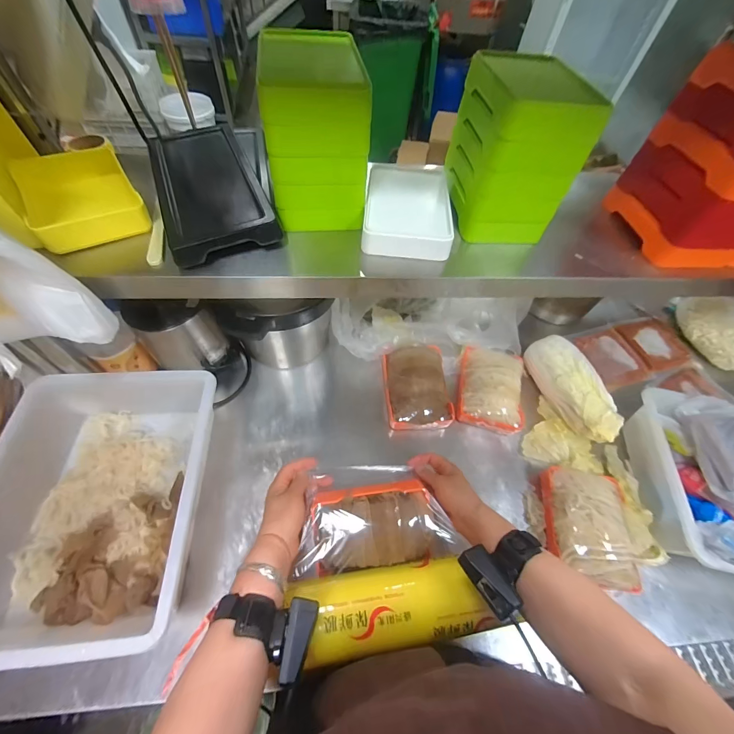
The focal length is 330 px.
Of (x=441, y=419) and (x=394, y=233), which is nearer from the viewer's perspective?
(x=394, y=233)

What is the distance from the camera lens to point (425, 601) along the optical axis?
15.93 inches

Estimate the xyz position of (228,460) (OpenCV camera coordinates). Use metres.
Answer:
(-0.234, 0.159, 0.558)

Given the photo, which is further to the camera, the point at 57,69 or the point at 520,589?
the point at 57,69

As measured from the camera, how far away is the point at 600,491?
1.756ft

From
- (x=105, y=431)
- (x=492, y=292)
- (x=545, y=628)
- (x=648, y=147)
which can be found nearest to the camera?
(x=545, y=628)

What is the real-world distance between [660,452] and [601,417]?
97 mm

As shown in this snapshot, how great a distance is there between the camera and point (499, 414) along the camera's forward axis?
23.81 inches

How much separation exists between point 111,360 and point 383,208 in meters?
0.509

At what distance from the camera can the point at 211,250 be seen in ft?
1.255

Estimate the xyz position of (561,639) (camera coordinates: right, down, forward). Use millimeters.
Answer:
(190, 266, 322)

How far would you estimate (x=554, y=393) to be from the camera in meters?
0.633

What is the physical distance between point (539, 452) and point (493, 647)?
0.311 m

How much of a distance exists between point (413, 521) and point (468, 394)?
0.892ft

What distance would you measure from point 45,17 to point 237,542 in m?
0.724

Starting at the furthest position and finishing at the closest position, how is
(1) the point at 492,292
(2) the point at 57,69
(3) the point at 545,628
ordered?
(1) the point at 492,292 > (2) the point at 57,69 > (3) the point at 545,628

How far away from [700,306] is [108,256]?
122.0 cm

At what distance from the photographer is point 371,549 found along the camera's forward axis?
0.438 meters

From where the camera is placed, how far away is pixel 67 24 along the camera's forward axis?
1.302ft

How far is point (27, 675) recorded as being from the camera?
414mm

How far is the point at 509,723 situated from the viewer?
20.2cm

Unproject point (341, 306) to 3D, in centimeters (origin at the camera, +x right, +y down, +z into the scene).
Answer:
(-4.8, -11.6, 63.4)
